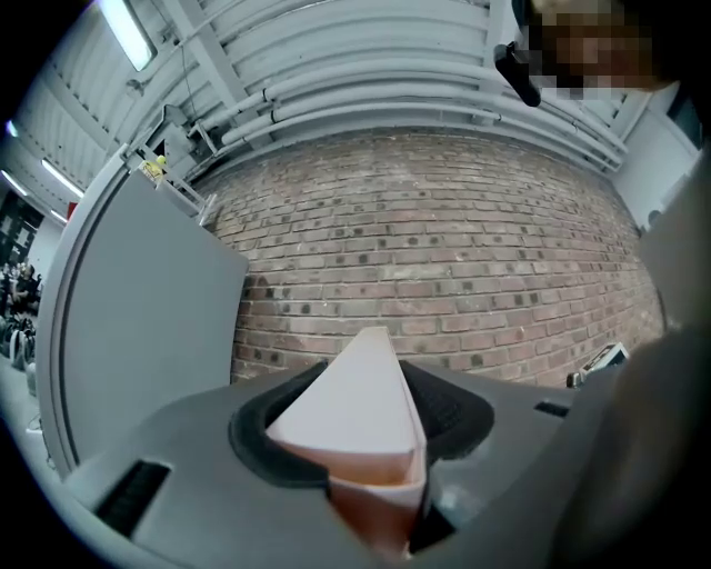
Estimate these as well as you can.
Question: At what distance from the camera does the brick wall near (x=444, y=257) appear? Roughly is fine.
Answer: 21 inches, roughly.

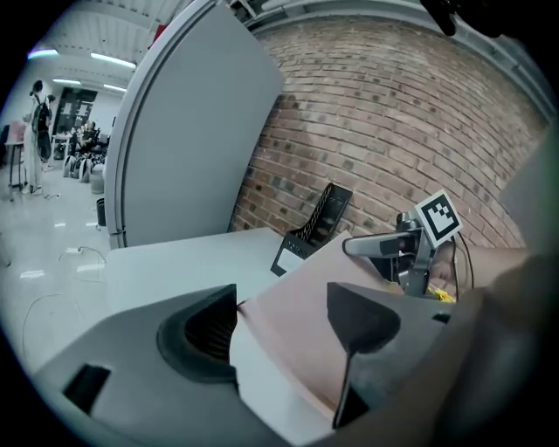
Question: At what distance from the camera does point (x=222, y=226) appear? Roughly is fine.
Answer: 26 inches, roughly.

